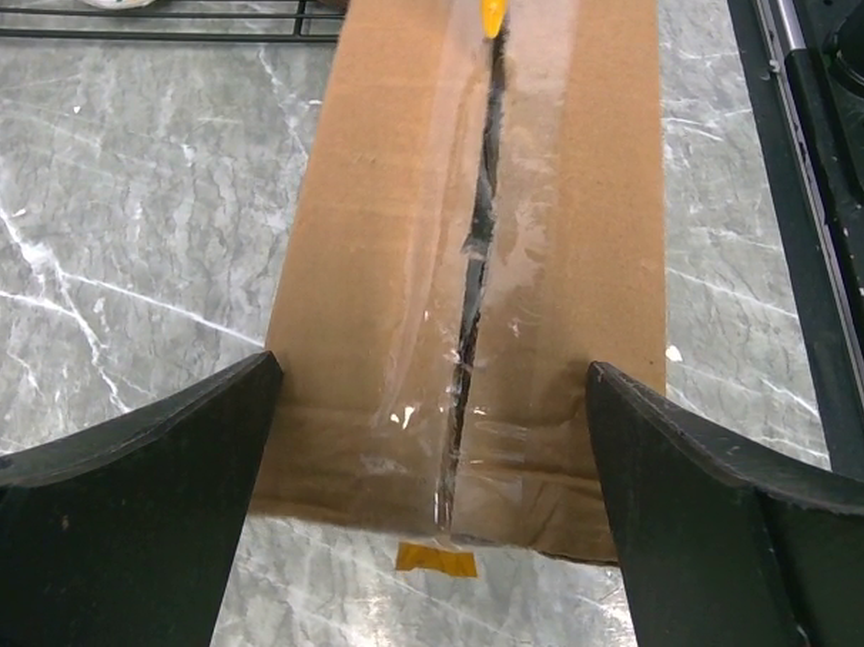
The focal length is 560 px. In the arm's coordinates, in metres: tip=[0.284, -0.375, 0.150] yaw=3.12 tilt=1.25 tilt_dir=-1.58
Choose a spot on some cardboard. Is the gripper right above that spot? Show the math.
Cardboard: at (362, 339)
Spot straight below the gripper: (430, 378)
Error right in the picture ≈ -0.019 m
Error up in the picture ≈ 0.011 m
Picture right, in the arm's axes = (cos(yaw), sin(yaw)) = (cos(3.12), sin(3.12)) = (-1.000, 0.022)
Picture up, in the arm's axes = (-sin(yaw), cos(yaw)) = (-0.022, -1.000)
Move = error right · picture right + error up · picture up = -0.019 · (-1.000, 0.022) + 0.011 · (-0.022, -1.000) = (0.019, -0.011) m
Goal = tip + move = (0.284, -0.375) + (0.019, -0.011) = (0.303, -0.386) m
Distance to move = √(0.019² + (-0.011)²) = 0.022 m
Lined up (within 0.02 m)? 0.022 ≥ 0.02, so no
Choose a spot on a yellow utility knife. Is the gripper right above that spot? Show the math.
Yellow utility knife: at (492, 9)
Spot straight below the gripper: (430, 378)
Error right in the picture ≈ 0.018 m
Error up in the picture ≈ 0.110 m
Picture right, in the arm's axes = (cos(yaw), sin(yaw)) = (cos(3.12), sin(3.12)) = (-1.000, 0.022)
Picture up, in the arm's axes = (-sin(yaw), cos(yaw)) = (-0.022, -1.000)
Move = error right · picture right + error up · picture up = 0.018 · (-1.000, 0.022) + 0.110 · (-0.022, -1.000) = (-0.020, -0.110) m
Goal = tip + move = (0.284, -0.375) + (-0.020, -0.110) = (0.264, -0.485) m
Distance to move = √((-0.020)² + (-0.110)²) = 0.112 m
Lined up (within 0.02 m)? 0.112 ≥ 0.02, so no
